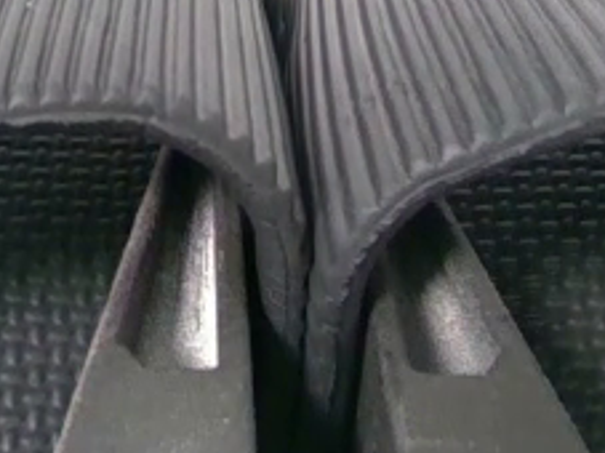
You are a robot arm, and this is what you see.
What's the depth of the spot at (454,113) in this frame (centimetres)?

I'd say 6.9 cm.

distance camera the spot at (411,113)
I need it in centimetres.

Approximately 7.1 cm.

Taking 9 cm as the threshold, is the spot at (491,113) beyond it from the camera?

no

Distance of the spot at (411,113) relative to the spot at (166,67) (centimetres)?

About 2.0 cm, straight-line.

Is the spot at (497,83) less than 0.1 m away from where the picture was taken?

yes

